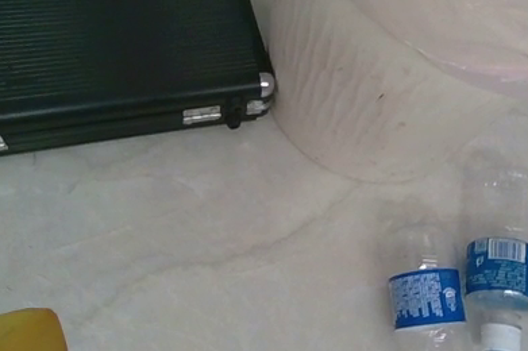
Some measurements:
**Going sideways, which direction moves the gripper away from the black case at <49, 37>: right or left?
[A] right
[B] left**
A

**Which way along the image's horizontal axis does the blue-capped bottle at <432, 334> need to go to meet the black case at <49, 37>? Pick left or right.
[A] right
[B] left**
B

**On the screen, which way vertically is the blue-capped bottle from the black case at <49, 37>? Up or down?
[A] up
[B] down**
B

